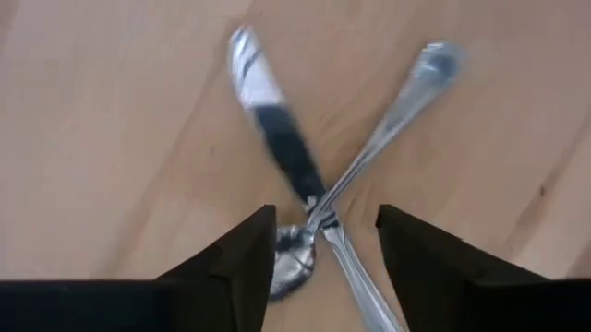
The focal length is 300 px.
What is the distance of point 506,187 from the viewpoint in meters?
0.169

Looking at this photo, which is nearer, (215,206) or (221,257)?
(221,257)

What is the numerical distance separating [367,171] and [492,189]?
0.075 meters

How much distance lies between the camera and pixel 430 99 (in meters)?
0.157

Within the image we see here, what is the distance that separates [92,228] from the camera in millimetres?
155

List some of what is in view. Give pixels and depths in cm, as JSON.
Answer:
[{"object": "crossed knife", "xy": [278, 138], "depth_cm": 15.3}]

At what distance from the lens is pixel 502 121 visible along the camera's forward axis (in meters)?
0.162

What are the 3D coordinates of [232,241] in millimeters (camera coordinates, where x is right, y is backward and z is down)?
(-16, -75, 18)

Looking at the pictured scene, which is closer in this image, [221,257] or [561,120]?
[221,257]

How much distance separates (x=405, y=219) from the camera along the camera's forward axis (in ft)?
0.307

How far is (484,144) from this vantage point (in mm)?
164

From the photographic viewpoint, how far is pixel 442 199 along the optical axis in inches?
6.57

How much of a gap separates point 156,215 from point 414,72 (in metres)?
0.153

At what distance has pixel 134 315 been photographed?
3.5 cm

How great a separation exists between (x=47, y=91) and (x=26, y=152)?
32 millimetres

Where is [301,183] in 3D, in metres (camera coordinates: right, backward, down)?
(0.002, -0.156, 0.007)

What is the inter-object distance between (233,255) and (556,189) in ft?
0.640
